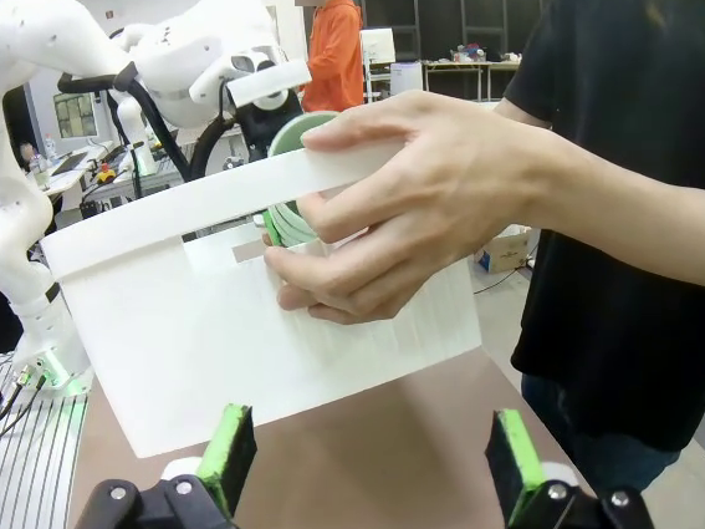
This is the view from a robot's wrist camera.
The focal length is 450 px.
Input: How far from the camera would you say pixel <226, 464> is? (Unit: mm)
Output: 106 mm.
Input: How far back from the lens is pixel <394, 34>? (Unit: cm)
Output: 527.1 cm.
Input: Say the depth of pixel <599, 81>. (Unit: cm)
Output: 39.6 cm.
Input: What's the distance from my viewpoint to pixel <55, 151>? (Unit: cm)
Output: 274.4 cm.
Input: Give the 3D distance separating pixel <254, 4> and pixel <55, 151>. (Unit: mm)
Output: 3119 mm.
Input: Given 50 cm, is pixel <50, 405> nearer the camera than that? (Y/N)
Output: N.
